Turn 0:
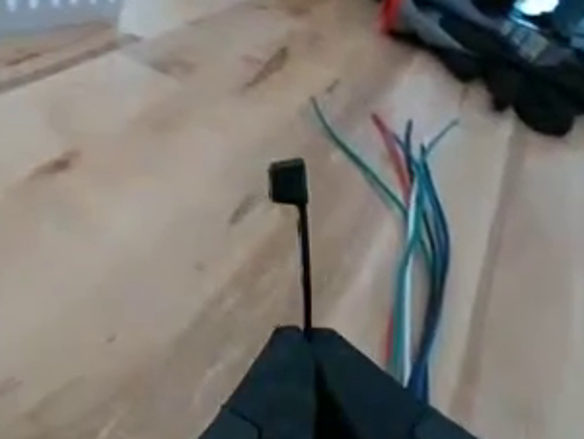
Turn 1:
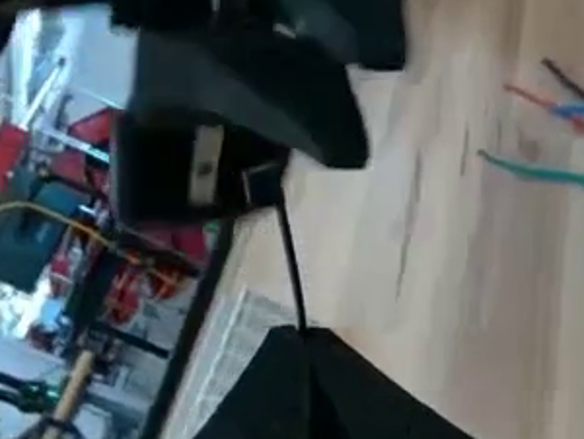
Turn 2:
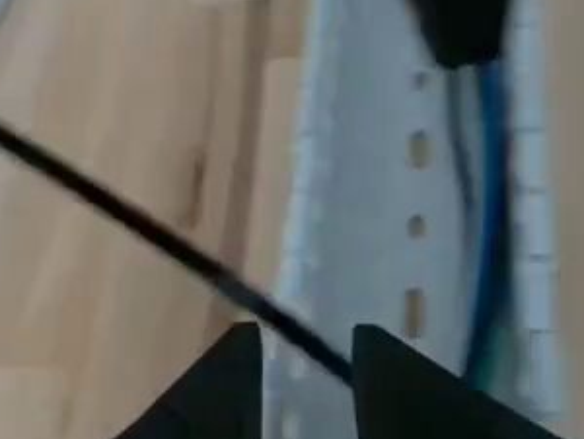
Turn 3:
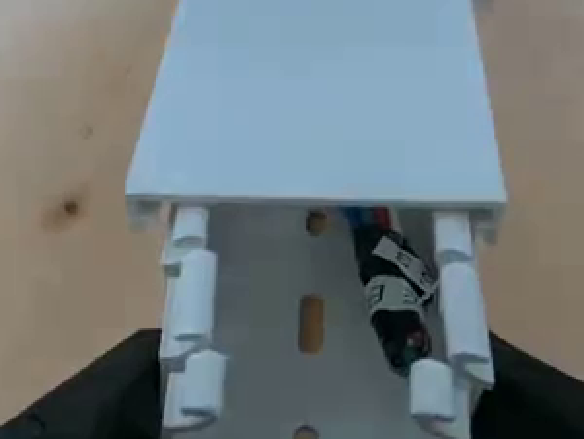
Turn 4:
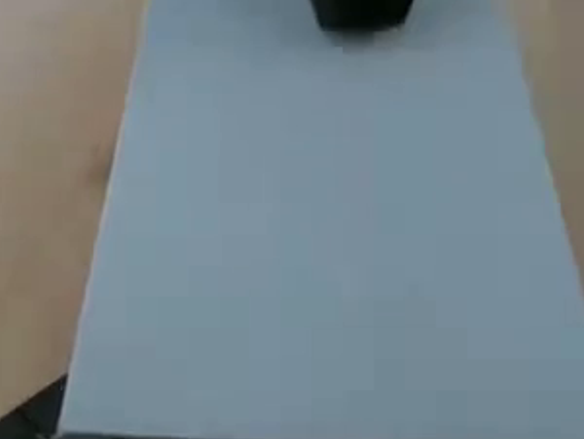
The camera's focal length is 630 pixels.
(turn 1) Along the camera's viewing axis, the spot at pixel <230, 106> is 16.4 cm out.
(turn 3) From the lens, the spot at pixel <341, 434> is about 11.7 cm away.
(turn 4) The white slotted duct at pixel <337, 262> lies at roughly 7.9 cm from the camera.
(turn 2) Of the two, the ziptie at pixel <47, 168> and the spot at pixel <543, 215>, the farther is the ziptie at pixel <47, 168>.
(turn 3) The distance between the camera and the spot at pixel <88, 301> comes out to 13.9 cm.
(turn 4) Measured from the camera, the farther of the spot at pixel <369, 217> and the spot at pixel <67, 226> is the spot at pixel <67, 226>.
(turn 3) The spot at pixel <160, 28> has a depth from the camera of 19.8 cm.
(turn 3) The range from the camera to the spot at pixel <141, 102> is 17.8 cm.
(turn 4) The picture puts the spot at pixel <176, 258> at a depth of 7.8 cm.
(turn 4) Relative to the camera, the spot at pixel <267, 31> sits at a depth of 10.2 cm.
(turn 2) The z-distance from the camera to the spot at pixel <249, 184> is 19.8 cm.
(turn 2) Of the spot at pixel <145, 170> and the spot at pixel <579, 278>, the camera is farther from the spot at pixel <145, 170>.
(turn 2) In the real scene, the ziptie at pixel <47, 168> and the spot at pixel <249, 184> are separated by 7.6 cm, point to point.
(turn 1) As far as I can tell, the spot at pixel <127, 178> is 21.1 cm from the camera.
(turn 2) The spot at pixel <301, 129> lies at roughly 20.5 cm from the camera.
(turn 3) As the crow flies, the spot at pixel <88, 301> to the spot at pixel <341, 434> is 6.3 cm.
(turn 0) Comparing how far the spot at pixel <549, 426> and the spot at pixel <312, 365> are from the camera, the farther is the spot at pixel <549, 426>.
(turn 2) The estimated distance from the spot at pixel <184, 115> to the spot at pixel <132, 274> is 6.0 cm.
